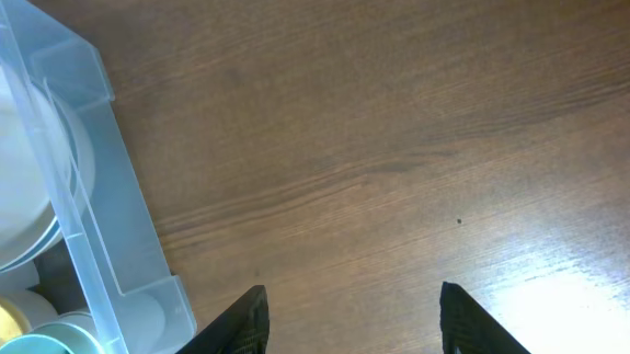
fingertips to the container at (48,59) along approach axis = 10.9 inches
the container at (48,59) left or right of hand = left
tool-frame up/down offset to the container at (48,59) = up: 1.2 inches
